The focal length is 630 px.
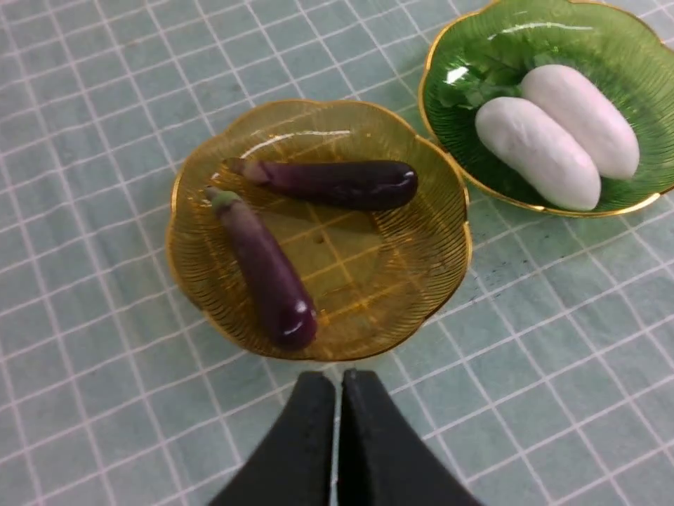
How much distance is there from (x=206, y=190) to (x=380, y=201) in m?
0.145

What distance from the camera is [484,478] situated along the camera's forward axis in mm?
452

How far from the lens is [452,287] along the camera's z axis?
480 millimetres

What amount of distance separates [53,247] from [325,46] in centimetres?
31.7

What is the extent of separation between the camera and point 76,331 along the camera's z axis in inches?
19.86

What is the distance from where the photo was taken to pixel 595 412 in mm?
472

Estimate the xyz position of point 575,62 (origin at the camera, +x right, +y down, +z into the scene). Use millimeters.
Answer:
(227, -182, 615)

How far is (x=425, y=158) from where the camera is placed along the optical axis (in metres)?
0.535

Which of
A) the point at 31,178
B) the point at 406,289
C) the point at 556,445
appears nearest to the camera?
the point at 556,445

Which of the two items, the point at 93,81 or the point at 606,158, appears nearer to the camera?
the point at 606,158

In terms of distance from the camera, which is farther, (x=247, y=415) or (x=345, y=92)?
(x=345, y=92)

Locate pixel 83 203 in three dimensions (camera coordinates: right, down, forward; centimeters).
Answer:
(-22.2, -4.3, 55.4)

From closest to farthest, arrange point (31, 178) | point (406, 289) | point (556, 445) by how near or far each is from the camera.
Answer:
point (556, 445) < point (406, 289) < point (31, 178)

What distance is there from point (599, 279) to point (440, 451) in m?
0.192

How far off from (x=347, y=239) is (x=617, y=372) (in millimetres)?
232

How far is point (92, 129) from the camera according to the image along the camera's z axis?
1.927 feet

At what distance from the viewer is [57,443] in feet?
1.530

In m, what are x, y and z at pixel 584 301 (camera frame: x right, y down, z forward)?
(0.197, 0.038, 0.509)

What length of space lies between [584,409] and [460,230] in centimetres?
16.2

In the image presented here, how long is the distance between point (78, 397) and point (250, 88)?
1.036ft

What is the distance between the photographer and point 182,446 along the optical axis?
1.520 ft

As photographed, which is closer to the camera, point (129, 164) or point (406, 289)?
point (406, 289)

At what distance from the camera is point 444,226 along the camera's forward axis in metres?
0.523
